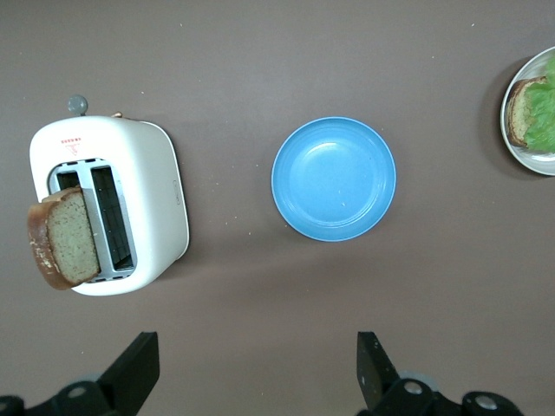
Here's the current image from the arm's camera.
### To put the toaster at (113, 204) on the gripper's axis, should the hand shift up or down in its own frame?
Up.

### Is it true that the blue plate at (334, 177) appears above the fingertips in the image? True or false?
True.

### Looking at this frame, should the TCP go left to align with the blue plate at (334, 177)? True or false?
False.

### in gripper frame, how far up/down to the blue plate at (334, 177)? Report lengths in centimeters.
Up: 8.4 centimeters.

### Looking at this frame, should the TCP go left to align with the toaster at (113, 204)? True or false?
True.

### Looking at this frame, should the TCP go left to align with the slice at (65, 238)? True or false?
True.

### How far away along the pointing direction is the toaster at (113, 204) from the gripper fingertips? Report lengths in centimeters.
25.9 centimeters.

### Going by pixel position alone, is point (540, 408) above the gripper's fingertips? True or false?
False.

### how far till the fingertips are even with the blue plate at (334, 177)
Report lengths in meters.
0.396 meters.

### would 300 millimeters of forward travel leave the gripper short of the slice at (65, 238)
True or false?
False.

